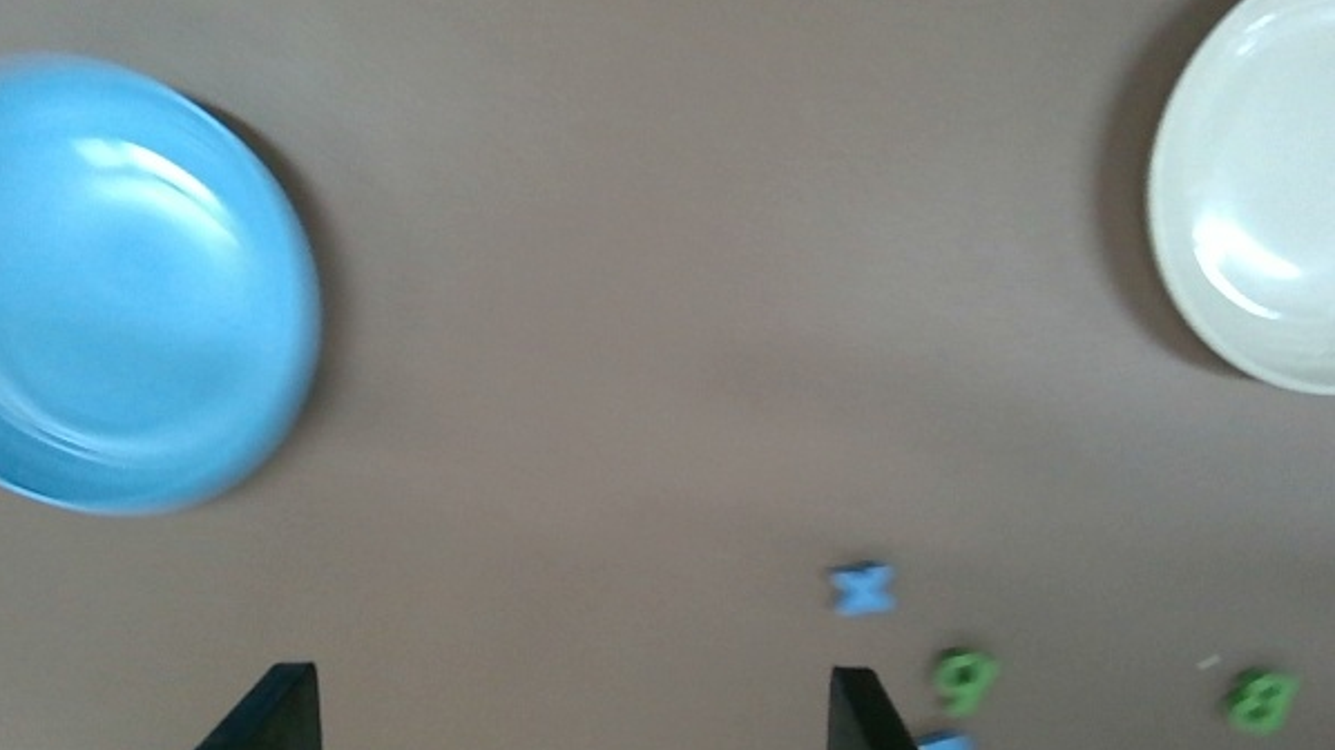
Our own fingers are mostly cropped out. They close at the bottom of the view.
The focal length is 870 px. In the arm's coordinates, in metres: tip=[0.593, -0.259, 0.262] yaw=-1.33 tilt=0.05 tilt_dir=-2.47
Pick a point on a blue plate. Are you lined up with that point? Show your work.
Blue plate: at (108, 291)
Where the gripper would land: (595, 443)
Gap right in the image ~ -0.229 m
Gap up in the image ~ 0.079 m
Image right, in the arm's axes = (cos(yaw), sin(yaw)) = (cos(-1.33), sin(-1.33)) = (0.238, -0.971)
Image up, in the arm's axes = (-sin(yaw), cos(yaw)) = (0.971, 0.238)
Move = gap right * image right + gap up * image up = -0.229 * (0.238, -0.971) + 0.079 * (0.971, 0.238) = (0.022, 0.241) m
New position = tip + move = (0.593, -0.259) + (0.022, 0.241) = (0.615, -0.018) m
Distance to move = sqrt(0.022**2 + 0.241**2) = 0.242 m
Lined up (within 0.02 m)? 0.242 >= 0.02, so no
